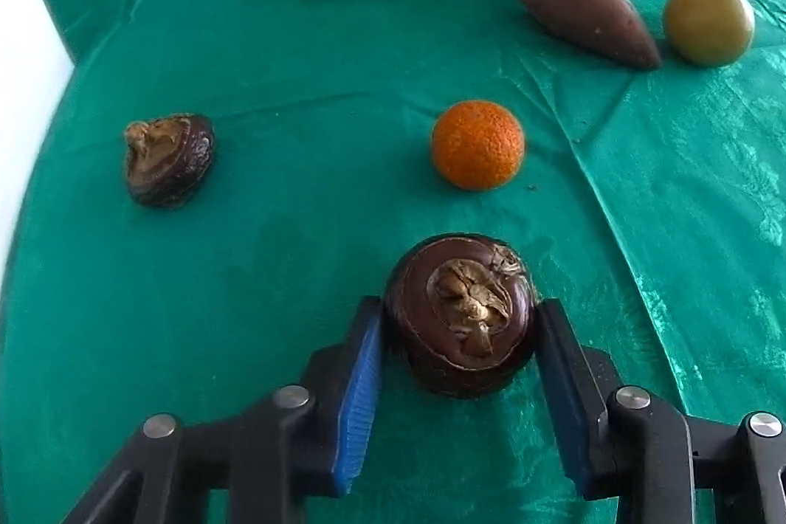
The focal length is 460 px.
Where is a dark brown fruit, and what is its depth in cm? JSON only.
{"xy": [457, 292], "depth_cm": 10.8}
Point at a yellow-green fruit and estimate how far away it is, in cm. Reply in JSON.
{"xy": [708, 19], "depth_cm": 19.7}
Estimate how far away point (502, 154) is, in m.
0.150
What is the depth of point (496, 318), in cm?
10.7
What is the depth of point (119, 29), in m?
0.223
